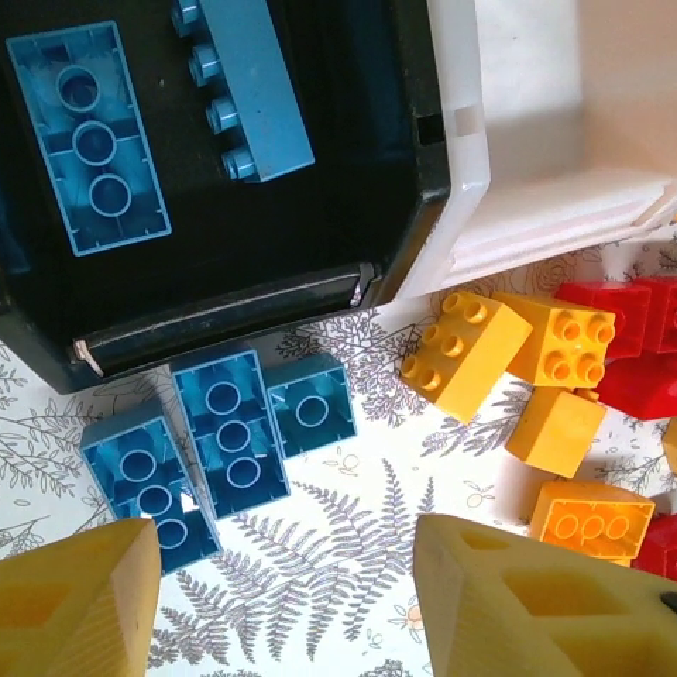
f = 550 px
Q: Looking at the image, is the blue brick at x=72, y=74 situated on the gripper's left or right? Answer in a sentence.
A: Aligning the TCP with the blue brick at x=72, y=74 requires a shift to the left.
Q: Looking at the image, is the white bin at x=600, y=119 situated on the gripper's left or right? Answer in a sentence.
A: Aligning the TCP with the white bin at x=600, y=119 requires a shift to the right.
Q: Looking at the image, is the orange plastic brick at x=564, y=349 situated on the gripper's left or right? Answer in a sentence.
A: Aligning the TCP with the orange plastic brick at x=564, y=349 requires a shift to the right.
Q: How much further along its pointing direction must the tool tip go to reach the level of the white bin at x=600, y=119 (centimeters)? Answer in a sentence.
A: The along-axis distance from the fingertips to the white bin at x=600, y=119 works out to 17.2 centimeters.
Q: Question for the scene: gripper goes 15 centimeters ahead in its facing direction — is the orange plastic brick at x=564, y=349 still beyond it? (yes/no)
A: no
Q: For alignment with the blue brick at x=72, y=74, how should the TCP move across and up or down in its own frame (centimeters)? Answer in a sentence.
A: The alignment correction needed for the blue brick at x=72, y=74 in the end effector's frame is 6.3 centimeters to the left and 7.2 centimeters up.
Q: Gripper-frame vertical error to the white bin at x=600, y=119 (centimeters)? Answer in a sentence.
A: In the gripper's frame, the vertical correction needed to align with the white bin at x=600, y=119 is 5.6 centimeters up.
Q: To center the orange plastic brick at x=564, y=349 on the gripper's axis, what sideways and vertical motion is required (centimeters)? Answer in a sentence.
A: The sideways and vertical offset from the gripper's axis to the orange plastic brick at x=564, y=349 is 11.1 centimeters to the right and 2.5 centimeters down.
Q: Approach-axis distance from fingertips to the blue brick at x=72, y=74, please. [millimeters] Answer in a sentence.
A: The gripper's remaining advance to be level with the blue brick at x=72, y=74 is 112 millimeters.
